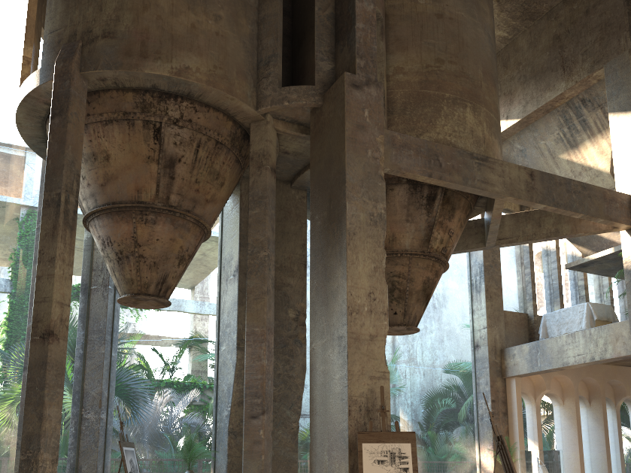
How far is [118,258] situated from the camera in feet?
32.8

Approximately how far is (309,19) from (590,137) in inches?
280

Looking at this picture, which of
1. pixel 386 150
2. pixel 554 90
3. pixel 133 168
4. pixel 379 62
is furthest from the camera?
pixel 554 90

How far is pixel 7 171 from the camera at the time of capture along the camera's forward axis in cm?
4747

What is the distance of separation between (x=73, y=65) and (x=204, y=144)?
2.02 meters

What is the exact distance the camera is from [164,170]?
989cm

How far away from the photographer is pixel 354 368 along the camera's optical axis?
321 inches

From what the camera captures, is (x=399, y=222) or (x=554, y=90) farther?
(x=554, y=90)

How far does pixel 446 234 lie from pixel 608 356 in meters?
4.49

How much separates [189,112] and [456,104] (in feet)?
15.2

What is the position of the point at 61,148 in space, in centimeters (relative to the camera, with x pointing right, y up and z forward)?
(-330, 112, 886)

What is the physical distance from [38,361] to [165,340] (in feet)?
151

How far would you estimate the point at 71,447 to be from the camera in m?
35.7

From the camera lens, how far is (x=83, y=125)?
9246 millimetres

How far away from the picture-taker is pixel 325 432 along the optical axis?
8377 mm

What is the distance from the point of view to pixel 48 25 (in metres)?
9.90

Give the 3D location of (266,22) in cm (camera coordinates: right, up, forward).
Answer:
(-74, 321, 1067)

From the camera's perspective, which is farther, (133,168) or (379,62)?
(379,62)

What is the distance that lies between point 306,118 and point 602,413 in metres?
11.5

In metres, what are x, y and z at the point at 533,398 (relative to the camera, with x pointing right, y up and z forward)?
(5.48, -4.03, 16.19)

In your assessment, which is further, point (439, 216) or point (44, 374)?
point (439, 216)

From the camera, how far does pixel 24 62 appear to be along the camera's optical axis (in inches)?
411

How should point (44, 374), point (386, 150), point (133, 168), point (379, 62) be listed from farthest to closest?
point (379, 62)
point (386, 150)
point (133, 168)
point (44, 374)
